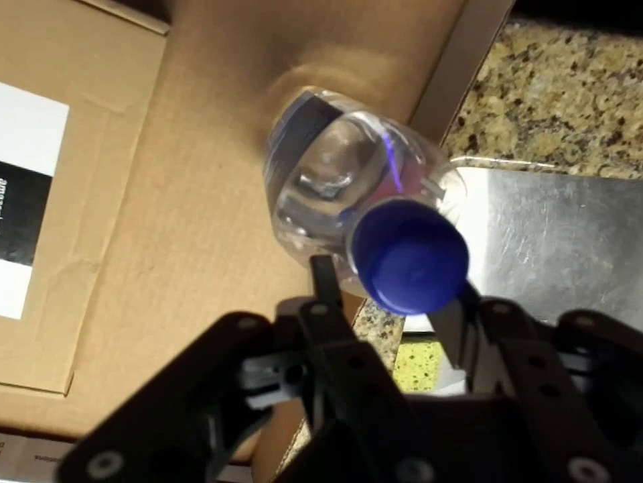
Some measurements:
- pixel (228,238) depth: 12.8 inches
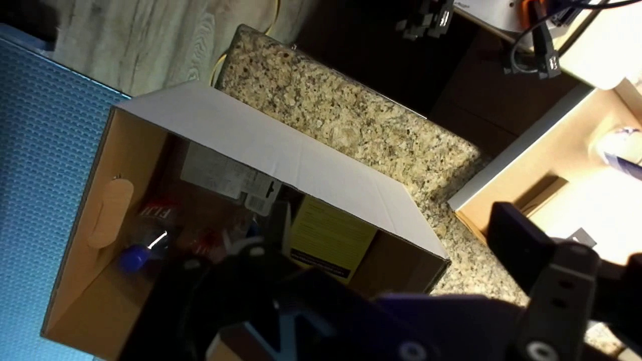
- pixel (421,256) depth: 18.2 inches
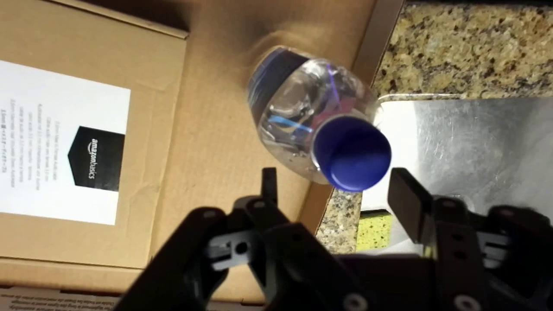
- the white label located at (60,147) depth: 10.6 inches
